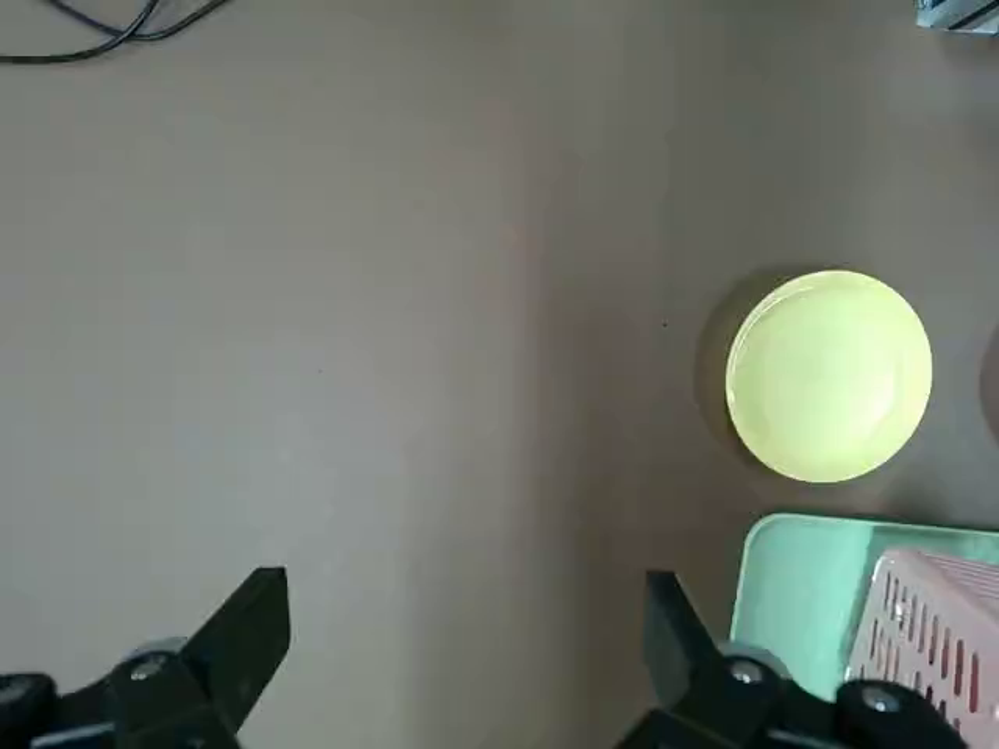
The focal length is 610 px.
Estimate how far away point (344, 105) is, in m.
0.50
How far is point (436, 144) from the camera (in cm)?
50.3
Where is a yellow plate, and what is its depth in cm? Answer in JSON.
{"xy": [831, 359], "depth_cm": 53.4}
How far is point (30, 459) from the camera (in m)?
0.52
